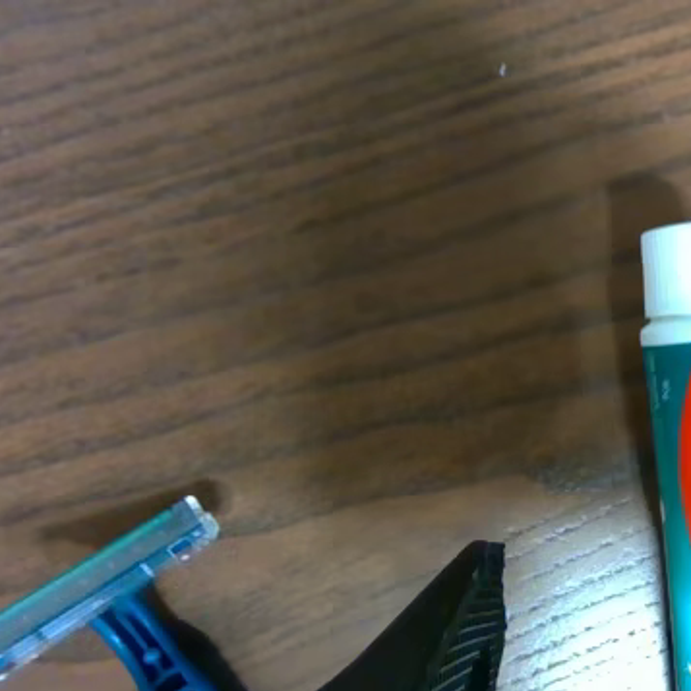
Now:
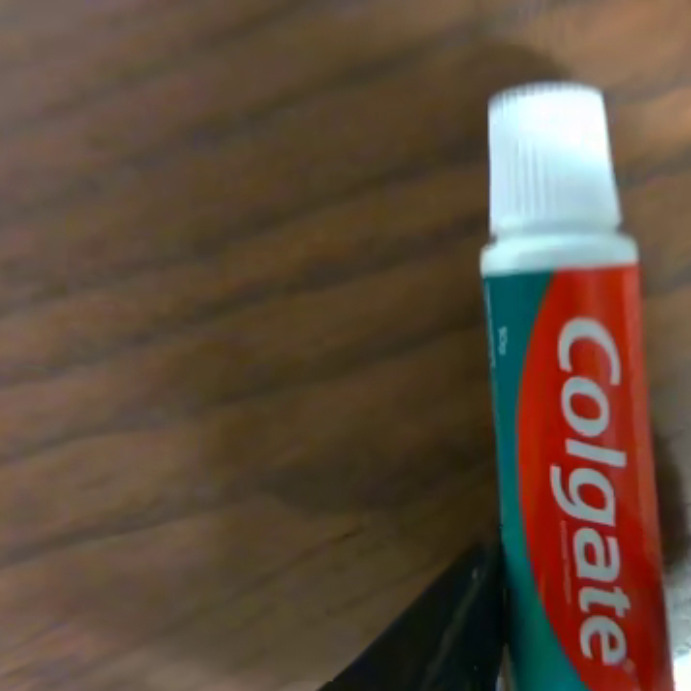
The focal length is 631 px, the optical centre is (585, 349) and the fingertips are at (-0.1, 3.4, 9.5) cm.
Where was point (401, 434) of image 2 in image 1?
[619, 440]
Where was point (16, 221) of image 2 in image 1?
[368, 269]
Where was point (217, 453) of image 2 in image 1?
[489, 442]
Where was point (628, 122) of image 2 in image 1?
out of view
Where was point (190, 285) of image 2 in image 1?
[483, 321]
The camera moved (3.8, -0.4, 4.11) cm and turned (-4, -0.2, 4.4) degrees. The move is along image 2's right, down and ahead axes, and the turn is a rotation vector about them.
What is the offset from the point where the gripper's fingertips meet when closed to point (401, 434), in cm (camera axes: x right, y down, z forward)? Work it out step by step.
Same point in image 1: (619, 440)
Lens distortion: small
Corrected for the turn = (619, 440) rotated by (4, 0.2, -4.4) degrees = (626, 393)
Parallax in x = 626 - 401 = 225 px
Pixels from centre = 626 - 585 = 41 px
Depth = (focal length · move right - pixels from centre · move ahead) / parallax = (631 · 3.8 - 41 · 4.11) / 225 = (2397.8 - 168.51) / 225 = 2229.29 / 225 = 9.9 cm
Right of the camera = (x - centre x) · depth / focal length = (401 - 585) · 9.9 / 631 = -2.9 cm
Down from the camera = (y - centre y) · depth / focal length = (434 - 349) · 9.9 / 631 = 1.3 cm
Offset = (right, down, depth) - fingertips = (-2.9, 1.3, 9.9) - (-0.1, 3.4, 9.5) = (-2.8, -2.1, 0.4) cm
Would closing now pinch that exact spot? maybe
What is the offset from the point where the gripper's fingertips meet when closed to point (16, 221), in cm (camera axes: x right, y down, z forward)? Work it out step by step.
Same point in image 1: (368, 269)
Lens distortion: small
Corrected for the turn = (368, 269) rotated by (4, 0.2, -4.4) degrees = (361, 241)
Parallax in x = 361 - 16 = 345 px
Pixels from centre = 361 - 585 = -224 px
Depth = (focal length · move right - pixels from centre · move ahead) / parallax = (631 · 3.8 - (-224) · 4.11) / 345 = (2397.8 - (-920.64)) / 345 = 3318.44 / 345 = 9.6 cm
Right of the camera = (x - centre x) · depth / focal length = (16 - 585) · 9.6 / 631 = -8.7 cm
Down from the camera = (y - centre y) · depth / focal length = (221 - 349) · 9.6 / 631 = -1.9 cm
Offset = (right, down, depth) - fingertips = (-8.7, -1.9, 9.6) - (-0.1, 3.4, 9.5) = (-8.6, -5.3, 0.1) cm
Would closing now pinch that exact spot? no
